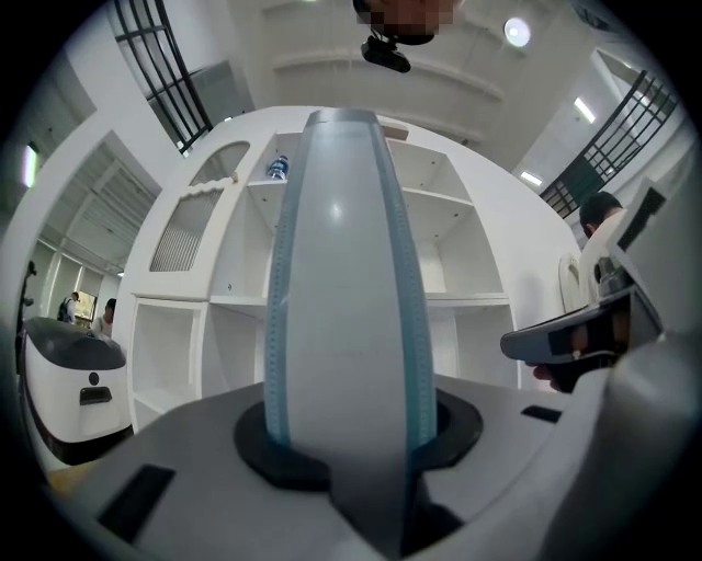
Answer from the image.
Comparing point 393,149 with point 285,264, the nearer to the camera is point 285,264.
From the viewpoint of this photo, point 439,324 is 53.9 cm away.
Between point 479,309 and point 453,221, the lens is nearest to point 479,309.
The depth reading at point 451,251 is 55.2 cm.
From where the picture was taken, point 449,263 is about 56.4 cm away.
